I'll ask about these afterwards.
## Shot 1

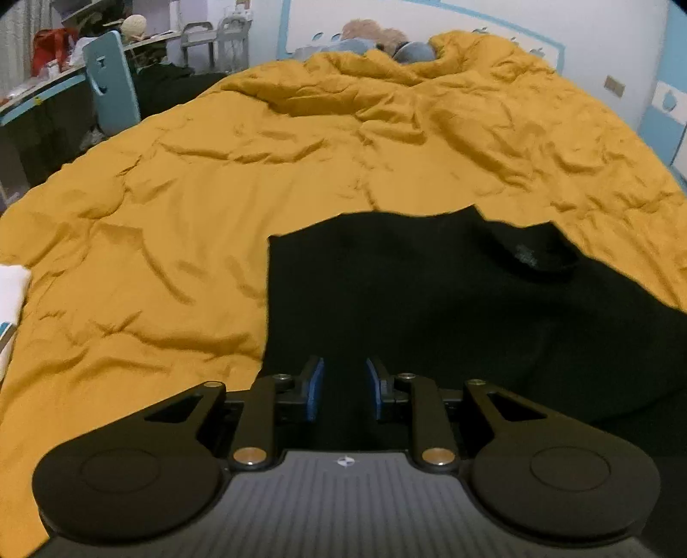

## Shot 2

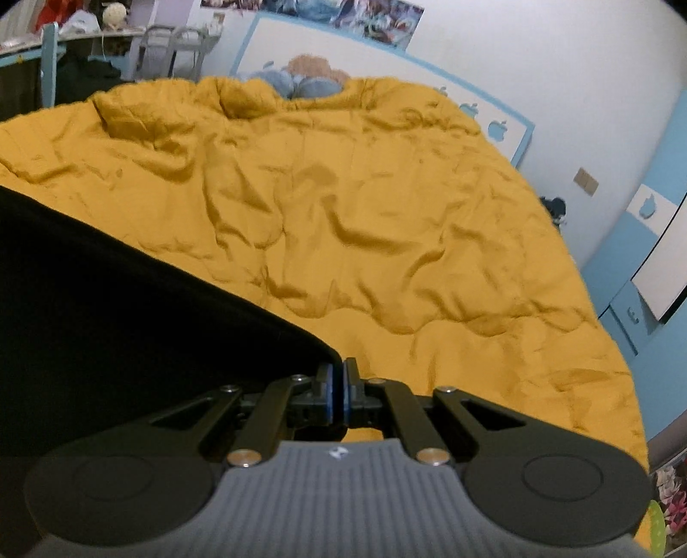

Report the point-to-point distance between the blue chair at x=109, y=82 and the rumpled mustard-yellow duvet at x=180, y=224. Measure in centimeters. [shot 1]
roughly 91.3 centimeters
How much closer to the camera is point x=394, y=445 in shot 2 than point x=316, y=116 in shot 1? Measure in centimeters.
51.4 centimeters
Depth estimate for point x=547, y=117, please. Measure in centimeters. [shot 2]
roughly 123.0 centimeters
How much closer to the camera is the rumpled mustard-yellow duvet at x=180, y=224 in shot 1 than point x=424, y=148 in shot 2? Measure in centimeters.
27.6 centimeters
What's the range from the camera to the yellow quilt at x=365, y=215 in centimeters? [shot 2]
roughly 41.0 centimeters
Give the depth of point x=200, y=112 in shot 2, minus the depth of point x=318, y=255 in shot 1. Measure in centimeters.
24.4 centimeters
